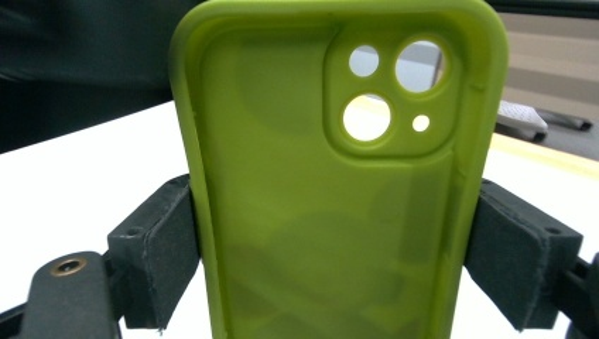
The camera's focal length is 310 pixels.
Who's closer to the camera, pixel [589, 100] or pixel [205, 95]?
Answer:
pixel [205, 95]
Who's closer to the camera, pixel [16, 156] or pixel [208, 123]?
Answer:
pixel [208, 123]
Who's closer to the camera, the case @ [318, 212] or pixel [553, 198]?
Answer:
case @ [318, 212]
